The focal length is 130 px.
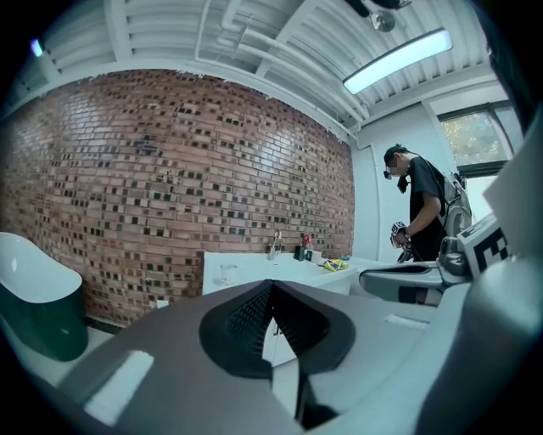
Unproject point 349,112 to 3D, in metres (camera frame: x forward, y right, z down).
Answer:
(1.356, 1.122, -1.494)

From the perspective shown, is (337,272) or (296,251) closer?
(337,272)

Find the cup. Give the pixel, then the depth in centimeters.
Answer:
[226,273], 48.7 centimeters

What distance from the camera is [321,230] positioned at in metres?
1.357

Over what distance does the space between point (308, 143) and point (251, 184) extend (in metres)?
0.909

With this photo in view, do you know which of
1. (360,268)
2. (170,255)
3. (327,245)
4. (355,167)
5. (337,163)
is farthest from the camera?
(355,167)

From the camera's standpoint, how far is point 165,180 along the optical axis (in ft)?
2.345

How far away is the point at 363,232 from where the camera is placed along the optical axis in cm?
156.5

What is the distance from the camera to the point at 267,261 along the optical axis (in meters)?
0.969

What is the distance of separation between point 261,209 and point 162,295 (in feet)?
3.290

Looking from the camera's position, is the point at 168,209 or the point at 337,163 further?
the point at 337,163

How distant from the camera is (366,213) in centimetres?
157.0

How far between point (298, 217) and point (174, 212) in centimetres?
102.5

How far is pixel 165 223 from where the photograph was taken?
0.711 m

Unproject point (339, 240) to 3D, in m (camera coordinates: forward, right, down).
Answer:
(1.511, 0.885, 0.299)

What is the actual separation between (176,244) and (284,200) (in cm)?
92.9

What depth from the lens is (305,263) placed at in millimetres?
1001

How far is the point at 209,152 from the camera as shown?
858mm
